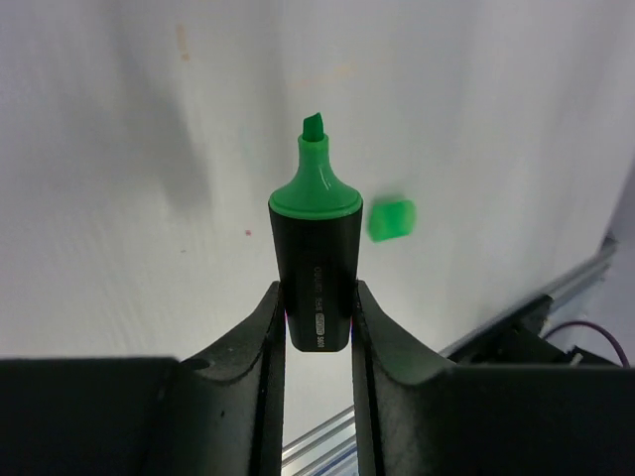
When you look at this photo, can you tell me which of the two, the spot at column 21, row 260 or the spot at column 406, row 231, is positioned farther away from the camera that took it?
Answer:
the spot at column 406, row 231
When you look at this photo, can you tell me which of the two, the spot at column 198, row 93 or the spot at column 380, row 111, is positioned farther away from the camera that took it?
Answer:
the spot at column 380, row 111
When you look at this photo, can you tell me which of the two, the spot at column 89, row 221 or the spot at column 299, row 323, is positioned farther away from the camera that took it?
Answer:
the spot at column 89, row 221
distance from camera to the spot at column 94, row 19?
Answer:
0.142m
